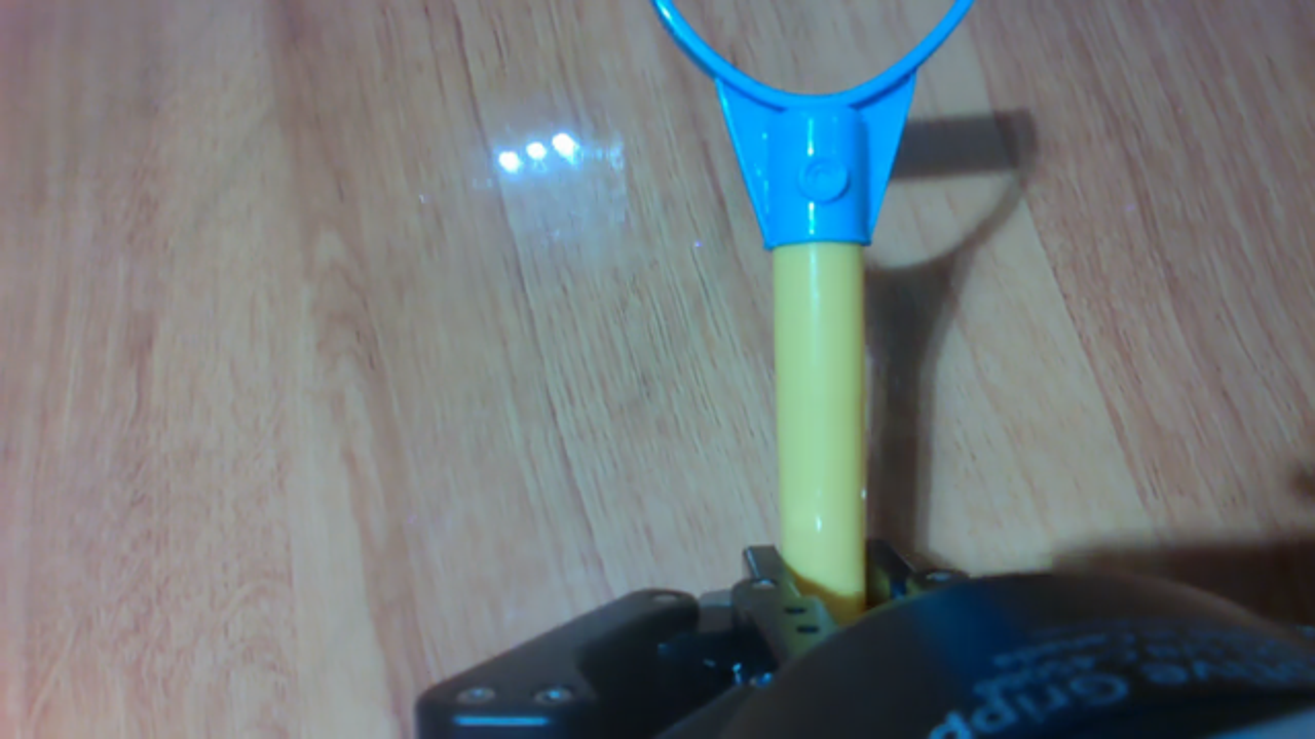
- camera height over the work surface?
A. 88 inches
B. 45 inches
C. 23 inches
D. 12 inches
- D
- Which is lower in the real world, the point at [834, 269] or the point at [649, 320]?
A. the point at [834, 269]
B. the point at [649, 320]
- B
